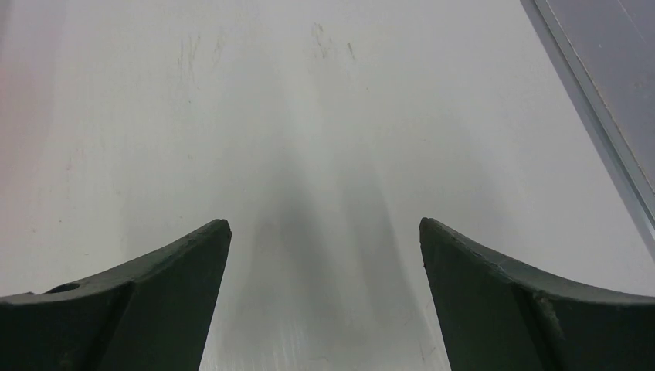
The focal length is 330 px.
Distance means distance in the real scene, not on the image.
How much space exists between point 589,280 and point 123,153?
28.8 cm

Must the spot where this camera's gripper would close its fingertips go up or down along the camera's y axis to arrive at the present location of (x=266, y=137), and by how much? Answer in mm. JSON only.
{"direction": "up", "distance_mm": 47}

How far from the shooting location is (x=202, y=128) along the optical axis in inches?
8.18

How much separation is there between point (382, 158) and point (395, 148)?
12mm

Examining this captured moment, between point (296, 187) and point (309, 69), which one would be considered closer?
point (296, 187)

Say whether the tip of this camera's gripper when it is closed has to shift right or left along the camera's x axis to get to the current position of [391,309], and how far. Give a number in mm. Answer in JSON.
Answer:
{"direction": "right", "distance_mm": 37}

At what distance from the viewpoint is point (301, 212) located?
0.640 feet

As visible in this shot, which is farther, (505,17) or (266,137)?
(505,17)

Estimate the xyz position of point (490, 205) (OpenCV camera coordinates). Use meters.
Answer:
(0.103, 0.012, 0.208)

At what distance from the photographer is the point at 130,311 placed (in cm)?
7.5

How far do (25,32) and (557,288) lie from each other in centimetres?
31.4

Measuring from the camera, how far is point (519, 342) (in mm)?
73

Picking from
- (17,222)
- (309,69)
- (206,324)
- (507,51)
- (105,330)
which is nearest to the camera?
(105,330)

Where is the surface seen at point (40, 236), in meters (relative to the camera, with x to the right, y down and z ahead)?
(-0.153, 0.027, 0.177)

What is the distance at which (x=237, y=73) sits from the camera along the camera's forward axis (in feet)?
0.74

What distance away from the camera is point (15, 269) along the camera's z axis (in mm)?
170

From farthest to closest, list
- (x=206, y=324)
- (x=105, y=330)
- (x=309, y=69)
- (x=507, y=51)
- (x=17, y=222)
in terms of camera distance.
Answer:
(x=507, y=51) → (x=309, y=69) → (x=17, y=222) → (x=206, y=324) → (x=105, y=330)

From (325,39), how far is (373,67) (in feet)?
0.14

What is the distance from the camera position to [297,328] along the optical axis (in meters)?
0.17

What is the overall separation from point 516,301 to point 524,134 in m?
0.19

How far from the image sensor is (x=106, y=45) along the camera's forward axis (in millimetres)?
222

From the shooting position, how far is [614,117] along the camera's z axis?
279mm

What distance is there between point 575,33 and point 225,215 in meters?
0.35

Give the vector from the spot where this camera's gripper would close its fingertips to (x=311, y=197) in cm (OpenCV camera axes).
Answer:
(-0.7, -1.0, 4.9)

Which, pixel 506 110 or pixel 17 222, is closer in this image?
pixel 17 222

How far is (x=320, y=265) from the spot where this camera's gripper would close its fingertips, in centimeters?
4.5

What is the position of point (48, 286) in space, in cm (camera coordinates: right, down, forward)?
(-14.2, 5.1, 16.9)
